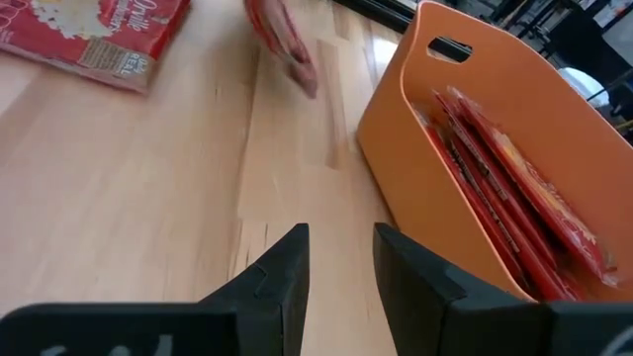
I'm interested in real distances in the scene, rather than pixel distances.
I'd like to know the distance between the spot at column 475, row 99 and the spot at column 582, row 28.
The spot at column 582, row 28 lies at a distance from the spot at column 475, row 99 of about 517.5 centimeters.

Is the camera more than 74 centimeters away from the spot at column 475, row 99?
No

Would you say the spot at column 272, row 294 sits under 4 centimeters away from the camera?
No

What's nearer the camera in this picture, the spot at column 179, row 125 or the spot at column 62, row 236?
Looking at the spot at column 179, row 125 and the spot at column 62, row 236, the camera sits closer to the spot at column 62, row 236.

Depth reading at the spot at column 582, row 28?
By my estimate, the spot at column 582, row 28 is 399.3 centimeters from the camera.

